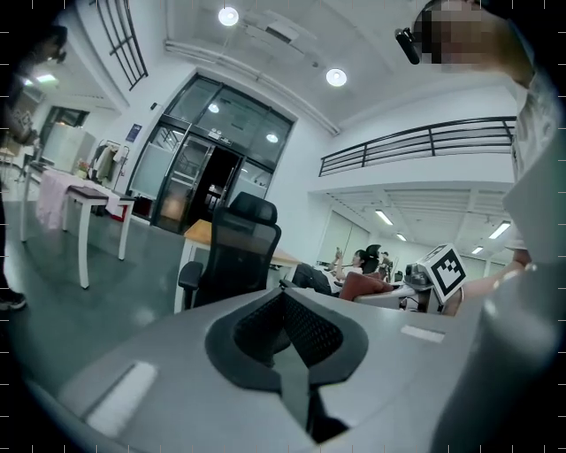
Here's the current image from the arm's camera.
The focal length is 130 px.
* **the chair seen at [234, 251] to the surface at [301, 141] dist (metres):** 4.01
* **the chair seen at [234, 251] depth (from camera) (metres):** 0.83
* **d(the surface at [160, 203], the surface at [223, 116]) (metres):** 2.77
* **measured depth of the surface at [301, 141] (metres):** 3.67
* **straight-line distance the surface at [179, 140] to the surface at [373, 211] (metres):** 5.95
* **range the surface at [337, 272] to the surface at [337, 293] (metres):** 0.25
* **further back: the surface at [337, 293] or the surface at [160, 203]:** surface at [160, 203]
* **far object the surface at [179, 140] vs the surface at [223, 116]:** surface at [223, 116]
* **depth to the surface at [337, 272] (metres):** 1.52
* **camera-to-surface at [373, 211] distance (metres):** 3.97
